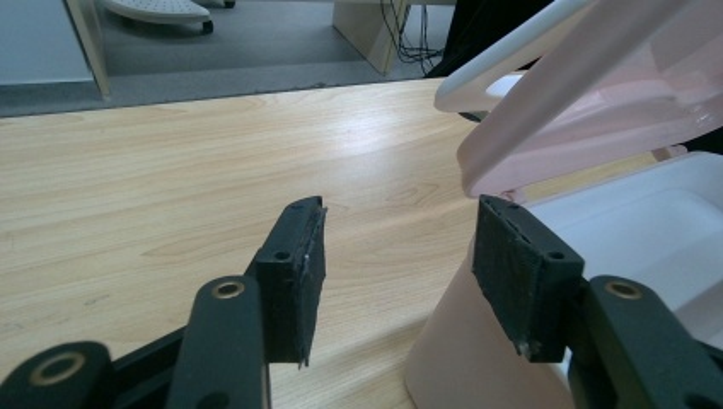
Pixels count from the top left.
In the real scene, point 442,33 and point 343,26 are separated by 56.0 cm, point to point.
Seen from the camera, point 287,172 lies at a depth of 33.6 cm.
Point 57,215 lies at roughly 26.2 cm from the camera.
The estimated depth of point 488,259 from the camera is 9.3 cm.
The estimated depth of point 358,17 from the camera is 181.5 cm.
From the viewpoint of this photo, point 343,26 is 195.1 cm away.
